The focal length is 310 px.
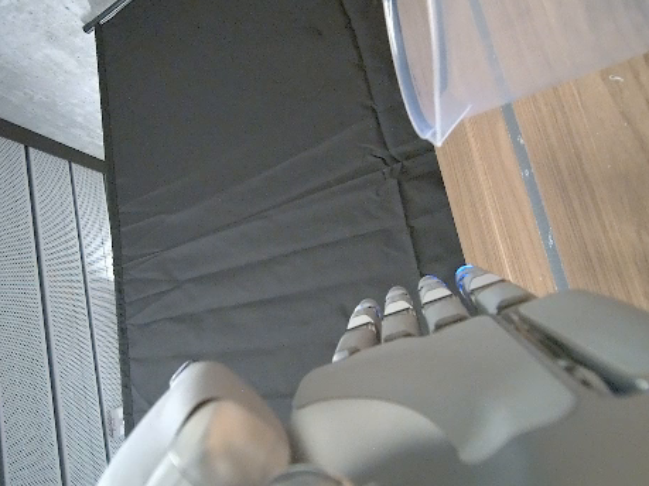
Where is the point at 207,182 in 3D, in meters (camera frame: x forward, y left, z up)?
(0.665, 0.254, 0.118)

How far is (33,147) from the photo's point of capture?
1026mm

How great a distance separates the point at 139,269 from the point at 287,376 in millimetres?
432

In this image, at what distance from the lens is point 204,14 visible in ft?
2.204

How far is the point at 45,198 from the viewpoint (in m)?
1.034

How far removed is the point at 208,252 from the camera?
660 mm

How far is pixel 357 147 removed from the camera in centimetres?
56.4

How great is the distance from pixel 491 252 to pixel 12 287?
1.277 metres

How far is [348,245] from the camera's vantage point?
56.5cm

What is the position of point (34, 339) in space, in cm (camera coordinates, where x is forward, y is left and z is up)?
(93.4, 91.9, -28.2)

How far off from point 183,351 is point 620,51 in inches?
29.81

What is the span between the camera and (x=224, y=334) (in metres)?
0.644

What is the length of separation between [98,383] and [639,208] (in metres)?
1.419

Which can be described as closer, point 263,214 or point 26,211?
point 263,214

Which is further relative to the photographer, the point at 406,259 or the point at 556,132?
the point at 406,259

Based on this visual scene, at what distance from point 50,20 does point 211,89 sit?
494 millimetres

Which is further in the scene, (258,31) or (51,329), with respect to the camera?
(51,329)

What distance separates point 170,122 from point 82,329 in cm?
82.8

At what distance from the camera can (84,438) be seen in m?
1.008

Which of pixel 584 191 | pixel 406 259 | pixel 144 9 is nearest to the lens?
pixel 584 191

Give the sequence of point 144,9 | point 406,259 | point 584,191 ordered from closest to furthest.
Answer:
point 584,191, point 406,259, point 144,9

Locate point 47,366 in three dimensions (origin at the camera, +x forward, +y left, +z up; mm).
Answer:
(952, 895, -367)

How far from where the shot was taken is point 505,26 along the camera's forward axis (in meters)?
0.088
